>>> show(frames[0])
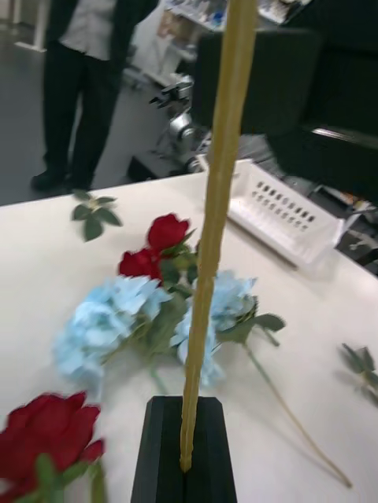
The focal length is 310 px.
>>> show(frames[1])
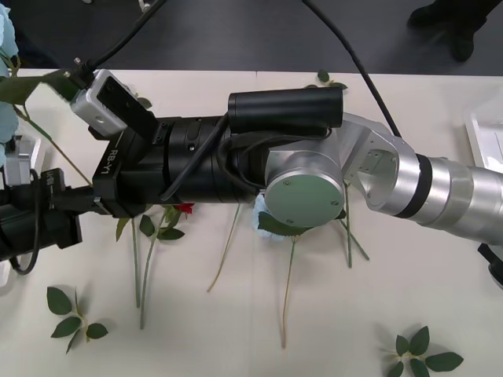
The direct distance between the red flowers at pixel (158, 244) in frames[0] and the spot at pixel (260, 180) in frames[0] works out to 60 cm.
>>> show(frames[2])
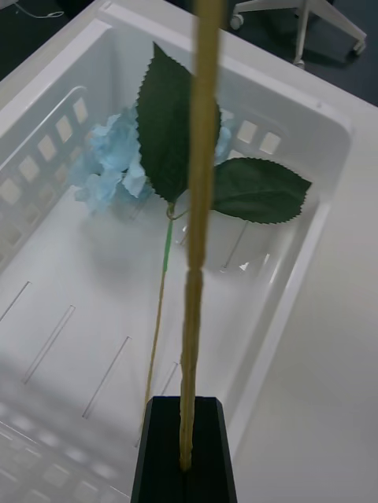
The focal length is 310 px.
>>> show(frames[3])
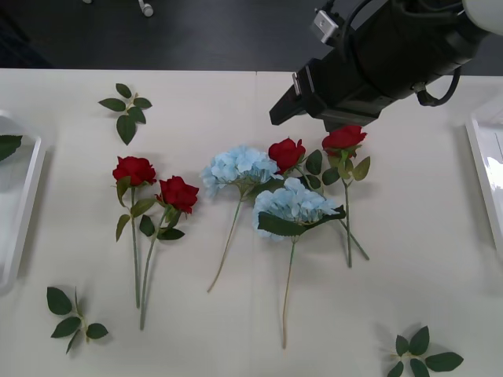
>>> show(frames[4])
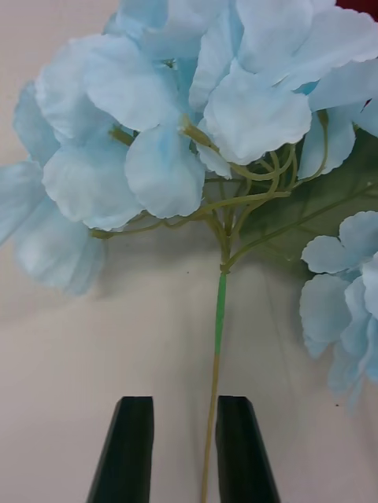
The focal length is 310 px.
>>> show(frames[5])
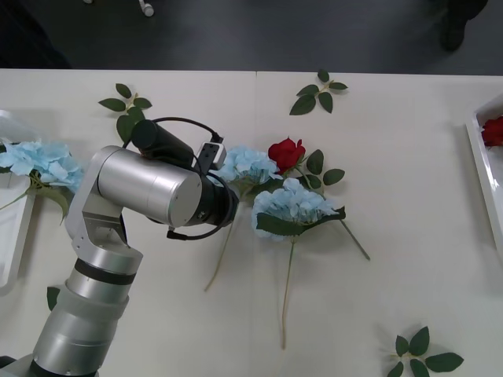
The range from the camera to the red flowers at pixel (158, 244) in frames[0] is 55 cm.
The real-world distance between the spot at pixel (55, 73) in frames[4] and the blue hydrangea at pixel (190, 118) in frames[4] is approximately 4 cm.
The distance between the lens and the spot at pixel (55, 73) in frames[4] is 9 cm.
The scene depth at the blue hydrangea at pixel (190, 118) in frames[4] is 10 cm.
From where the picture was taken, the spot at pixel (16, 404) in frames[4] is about 16 cm away.
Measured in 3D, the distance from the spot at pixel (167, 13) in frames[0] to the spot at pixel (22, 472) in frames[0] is 695 cm.
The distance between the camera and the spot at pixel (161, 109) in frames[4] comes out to 9 cm.
